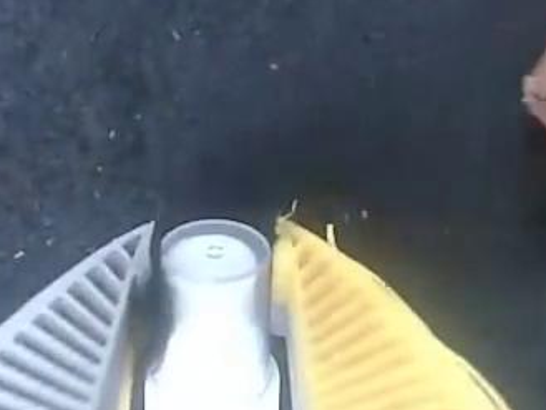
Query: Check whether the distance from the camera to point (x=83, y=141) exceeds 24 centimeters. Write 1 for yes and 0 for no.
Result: 0
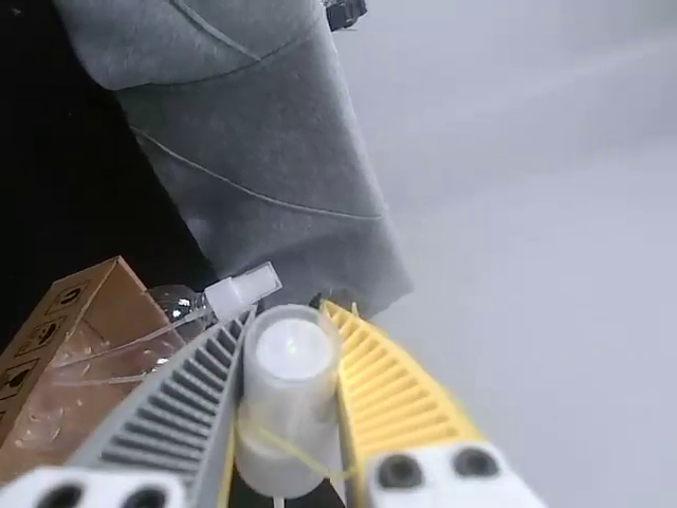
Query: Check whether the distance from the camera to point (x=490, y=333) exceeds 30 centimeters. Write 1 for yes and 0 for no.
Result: 1
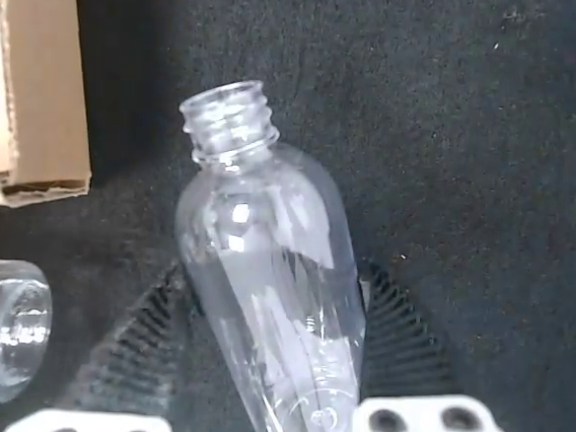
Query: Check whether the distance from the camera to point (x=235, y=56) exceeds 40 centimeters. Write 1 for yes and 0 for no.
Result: 0
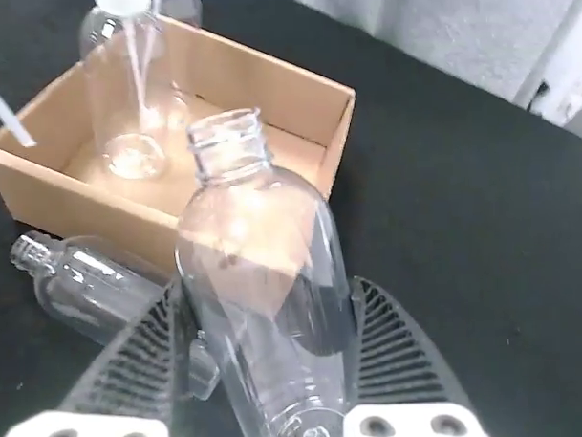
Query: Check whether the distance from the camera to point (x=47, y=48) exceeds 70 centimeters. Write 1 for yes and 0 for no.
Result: 0
